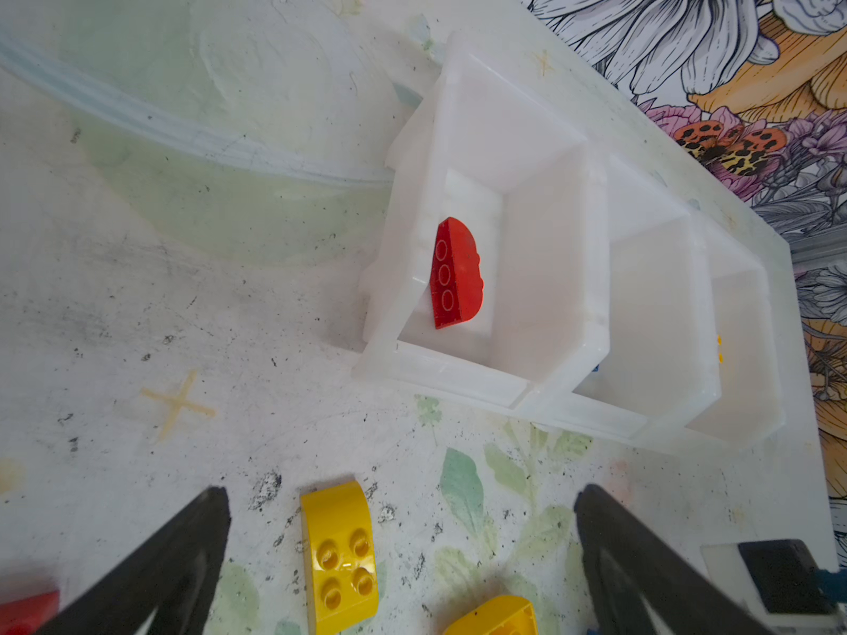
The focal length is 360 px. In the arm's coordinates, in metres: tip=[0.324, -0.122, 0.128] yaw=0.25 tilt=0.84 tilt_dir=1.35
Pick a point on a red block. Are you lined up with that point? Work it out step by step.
Red block: pixel (457, 285)
Going straight down, the gripper lands at: (303, 460)
Error right in the image ~ 0.081 m
Error up in the image ~ 0.094 m
Image right, in the arm's axes = (cos(yaw), sin(yaw)) = (cos(0.25), sin(0.25)) = (0.969, 0.247)
Image up, in the arm's axes = (-sin(yaw), cos(yaw)) = (-0.247, 0.969)
Move = error right * image right + error up * image up = 0.081 * (0.969, 0.247) + 0.094 * (-0.247, 0.969) = (0.055, 0.111) m
Target = tip + move = (0.324, -0.122) + (0.055, 0.111) = (0.379, -0.011) m
Length of the move = sqrt(0.055**2 + 0.111**2) = 0.124 m
Lined up (within 0.02 m)? 0.124 >= 0.02, so no
